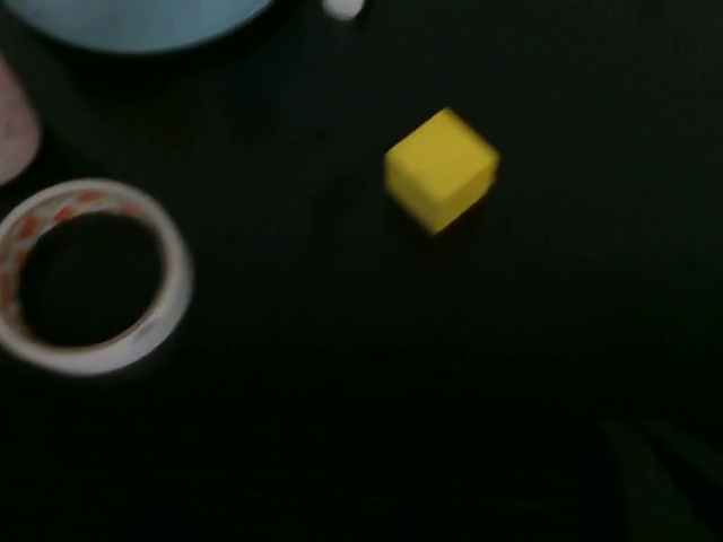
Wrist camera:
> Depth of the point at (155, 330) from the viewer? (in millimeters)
approximately 319 millimeters
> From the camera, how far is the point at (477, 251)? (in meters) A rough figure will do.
approximately 0.35 meters
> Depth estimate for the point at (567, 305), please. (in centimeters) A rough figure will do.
approximately 33 centimeters
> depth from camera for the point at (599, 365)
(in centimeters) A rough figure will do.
approximately 32 centimeters
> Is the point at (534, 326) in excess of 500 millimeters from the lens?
no
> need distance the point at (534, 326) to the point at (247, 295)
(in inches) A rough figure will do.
approximately 6 inches
